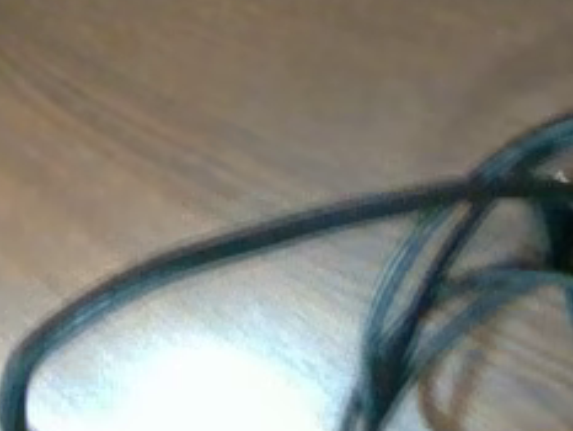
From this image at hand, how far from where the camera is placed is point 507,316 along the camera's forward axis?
27.6cm

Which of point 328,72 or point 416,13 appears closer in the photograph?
point 416,13

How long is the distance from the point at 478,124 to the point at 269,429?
0.16 meters

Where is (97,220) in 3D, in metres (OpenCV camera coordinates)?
(-0.103, 0.002, 0.445)

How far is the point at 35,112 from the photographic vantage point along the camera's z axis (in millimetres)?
495

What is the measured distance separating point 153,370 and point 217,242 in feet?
0.27

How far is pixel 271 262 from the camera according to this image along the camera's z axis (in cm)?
35.4

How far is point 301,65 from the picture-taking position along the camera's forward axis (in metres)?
0.35

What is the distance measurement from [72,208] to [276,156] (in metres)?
0.16

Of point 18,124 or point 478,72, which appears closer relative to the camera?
point 478,72

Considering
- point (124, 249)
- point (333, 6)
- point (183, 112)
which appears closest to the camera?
point (333, 6)

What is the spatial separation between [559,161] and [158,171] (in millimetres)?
213

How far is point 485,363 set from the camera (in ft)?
0.93

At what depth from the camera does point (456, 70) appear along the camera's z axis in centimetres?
29.4

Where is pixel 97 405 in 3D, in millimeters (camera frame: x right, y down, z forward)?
(-99, 100, 438)

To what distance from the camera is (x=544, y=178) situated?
0.26 meters

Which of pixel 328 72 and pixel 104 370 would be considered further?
pixel 104 370

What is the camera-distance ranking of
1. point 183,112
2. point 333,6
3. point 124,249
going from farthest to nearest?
point 124,249
point 183,112
point 333,6

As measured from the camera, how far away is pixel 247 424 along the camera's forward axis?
1.186 feet

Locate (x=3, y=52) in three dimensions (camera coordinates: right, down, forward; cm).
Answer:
(-18.3, -10.6, 52.4)

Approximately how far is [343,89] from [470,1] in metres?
0.07

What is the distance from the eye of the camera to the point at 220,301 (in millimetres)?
375

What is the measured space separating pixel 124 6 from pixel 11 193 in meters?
0.15
